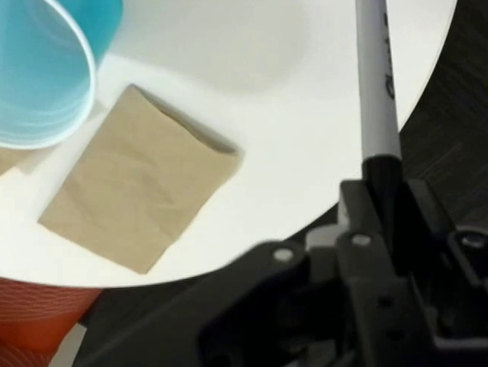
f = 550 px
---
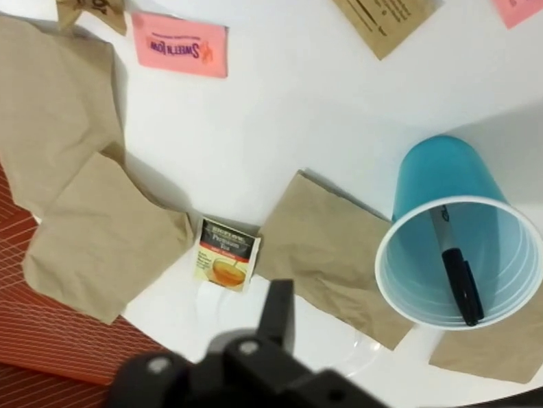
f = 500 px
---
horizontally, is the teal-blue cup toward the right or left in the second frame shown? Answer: right
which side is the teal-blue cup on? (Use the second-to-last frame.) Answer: left
